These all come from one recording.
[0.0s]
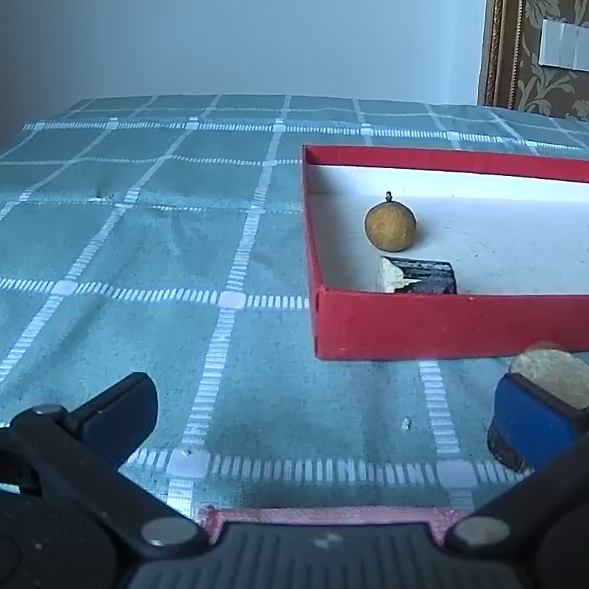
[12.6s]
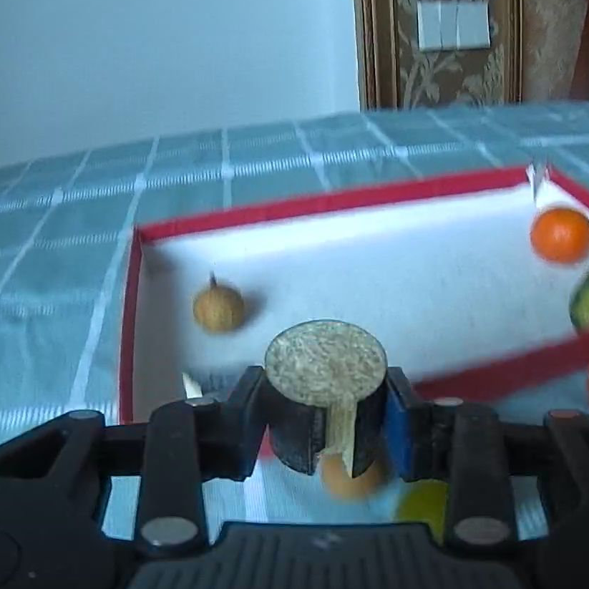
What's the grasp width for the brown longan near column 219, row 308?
3.1 centimetres
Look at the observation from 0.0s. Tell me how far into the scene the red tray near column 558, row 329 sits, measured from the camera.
21.5 centimetres
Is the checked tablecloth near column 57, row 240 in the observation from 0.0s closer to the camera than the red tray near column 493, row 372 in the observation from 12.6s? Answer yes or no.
No
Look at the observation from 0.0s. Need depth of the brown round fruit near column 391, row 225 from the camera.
29.0 centimetres
